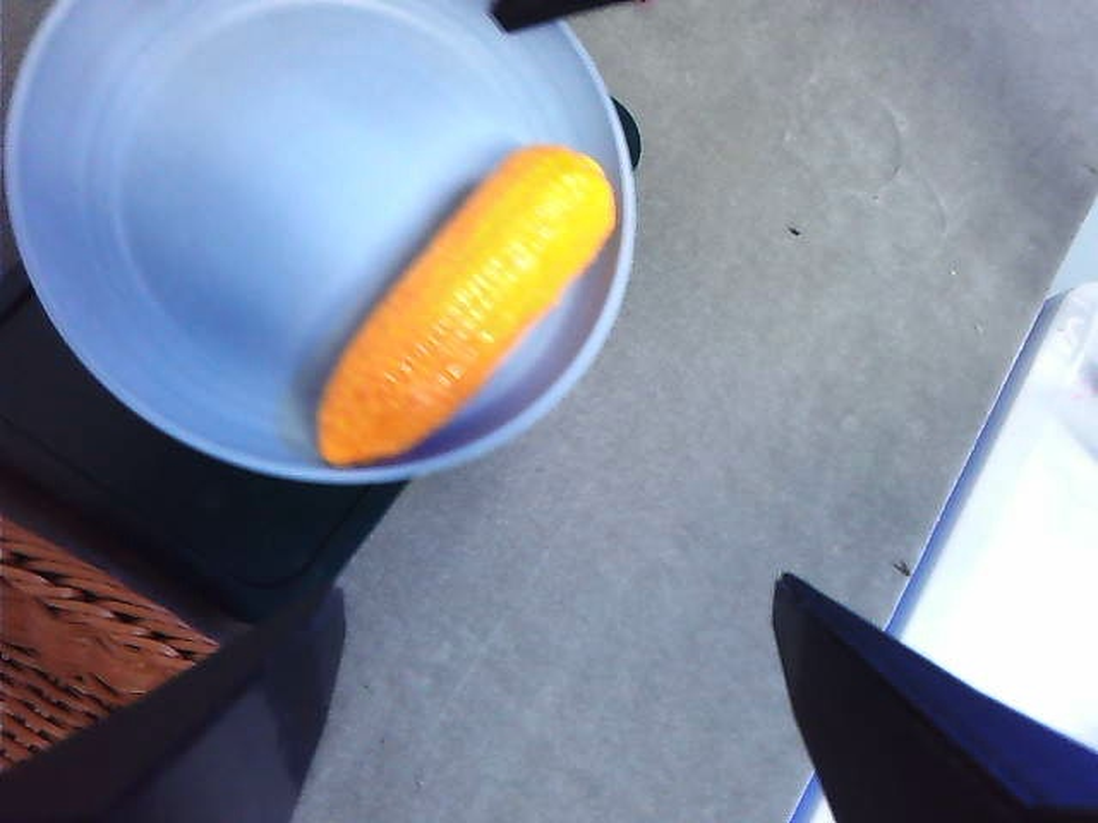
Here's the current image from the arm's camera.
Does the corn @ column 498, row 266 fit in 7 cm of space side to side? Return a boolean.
true

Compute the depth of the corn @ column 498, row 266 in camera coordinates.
The corn @ column 498, row 266 sits about 25.9 cm away.

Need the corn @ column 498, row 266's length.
Looks like 13.8 cm.

